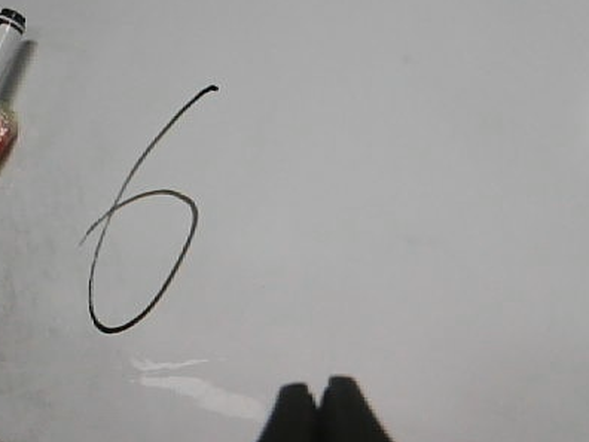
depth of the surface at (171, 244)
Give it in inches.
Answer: 13.0in
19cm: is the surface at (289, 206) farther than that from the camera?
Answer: yes
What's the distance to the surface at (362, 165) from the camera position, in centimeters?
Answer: 29.4cm
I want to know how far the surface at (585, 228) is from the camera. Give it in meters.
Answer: 0.242m
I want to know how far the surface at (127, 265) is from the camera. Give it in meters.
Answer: 0.339m
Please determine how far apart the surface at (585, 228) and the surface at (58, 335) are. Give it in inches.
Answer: 9.3in
